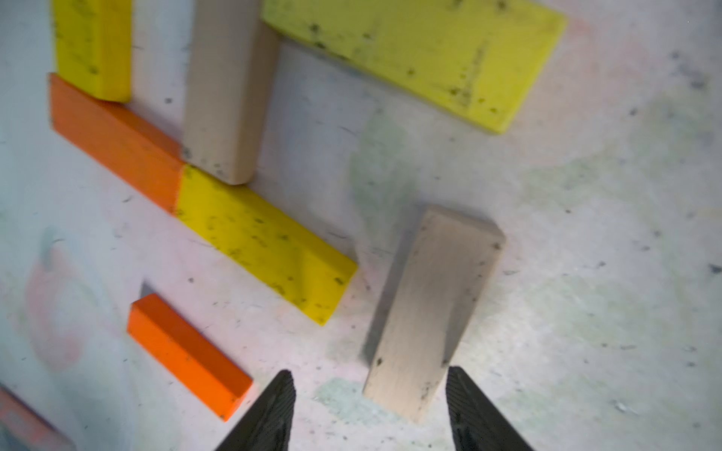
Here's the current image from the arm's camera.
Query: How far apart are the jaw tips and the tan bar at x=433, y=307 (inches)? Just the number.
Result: 1.4
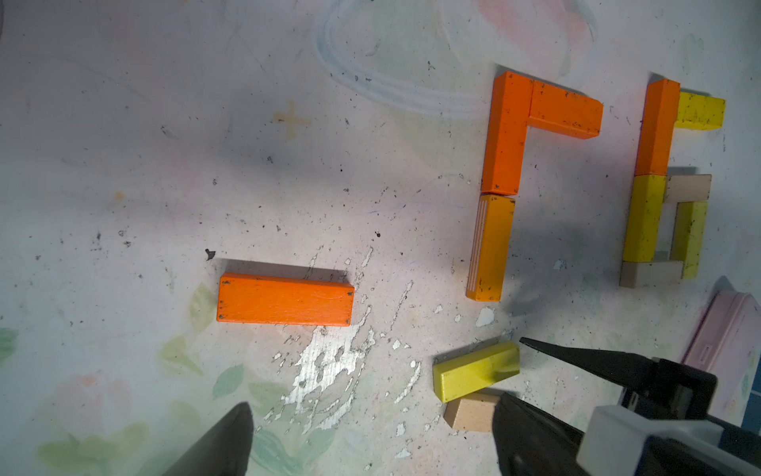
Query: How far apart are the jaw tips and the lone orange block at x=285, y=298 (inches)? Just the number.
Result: 4.3
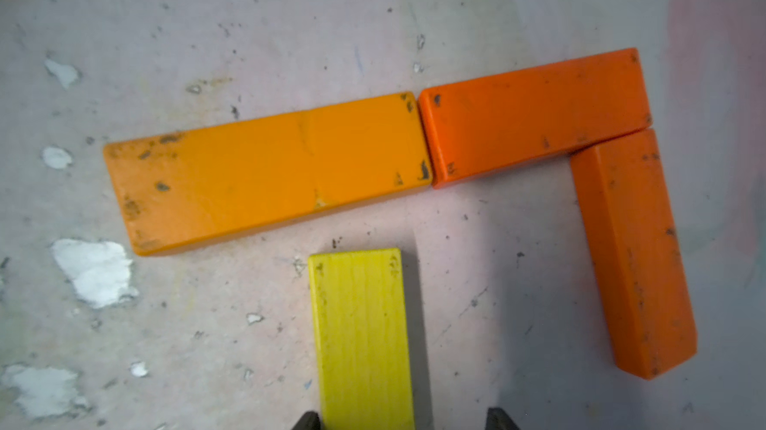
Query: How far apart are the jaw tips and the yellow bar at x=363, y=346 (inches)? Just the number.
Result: 1.1
